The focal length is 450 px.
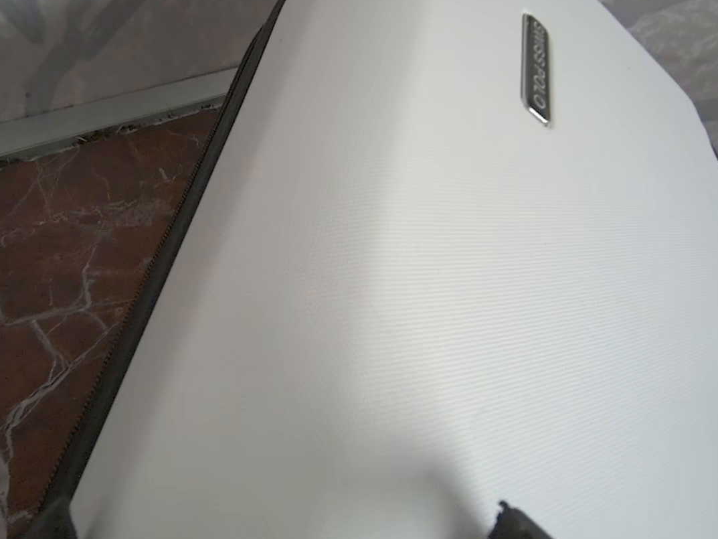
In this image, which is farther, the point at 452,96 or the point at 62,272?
the point at 62,272

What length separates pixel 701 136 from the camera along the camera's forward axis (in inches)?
11.85

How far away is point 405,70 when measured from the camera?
144 millimetres

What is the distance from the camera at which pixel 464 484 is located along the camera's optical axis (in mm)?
106

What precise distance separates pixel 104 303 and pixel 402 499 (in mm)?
236

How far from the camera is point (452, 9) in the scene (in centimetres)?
17.2

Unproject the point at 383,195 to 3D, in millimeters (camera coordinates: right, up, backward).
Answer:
(5, 18, -120)

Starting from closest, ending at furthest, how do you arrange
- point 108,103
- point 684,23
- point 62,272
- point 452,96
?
point 452,96, point 62,272, point 108,103, point 684,23

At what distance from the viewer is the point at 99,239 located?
0.269 m

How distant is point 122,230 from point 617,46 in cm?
30.5

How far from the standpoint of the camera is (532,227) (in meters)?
0.154

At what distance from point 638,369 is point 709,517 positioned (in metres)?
0.046

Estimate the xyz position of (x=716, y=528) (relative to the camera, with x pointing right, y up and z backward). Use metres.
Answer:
(0.109, -0.076, -0.161)

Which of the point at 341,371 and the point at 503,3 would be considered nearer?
the point at 341,371

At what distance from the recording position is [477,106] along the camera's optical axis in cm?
16.0

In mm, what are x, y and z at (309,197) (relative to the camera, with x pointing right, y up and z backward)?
(-13, 17, -115)

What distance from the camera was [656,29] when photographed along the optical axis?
1.989 ft

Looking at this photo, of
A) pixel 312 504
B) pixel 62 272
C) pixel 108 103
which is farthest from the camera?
pixel 108 103

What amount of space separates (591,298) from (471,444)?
0.076 m

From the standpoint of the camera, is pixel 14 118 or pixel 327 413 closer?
pixel 327 413

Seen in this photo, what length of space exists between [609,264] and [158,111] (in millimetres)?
315

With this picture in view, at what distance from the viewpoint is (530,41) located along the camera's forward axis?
0.203 m

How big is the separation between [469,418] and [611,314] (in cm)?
8.0
